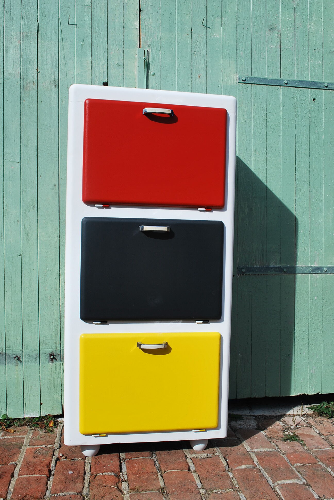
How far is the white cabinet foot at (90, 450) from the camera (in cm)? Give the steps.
Opposite edges: (80, 448), (100, 447)
Real size ≈ 7.1 cm
Apparent size = √((100 - 80)² + (448 - 447)²) = 20 px
Focal length ≈ 460 px
Distance = focal length × real size / apparent size = 460 × 7.1 / 20 = 163.3 cm
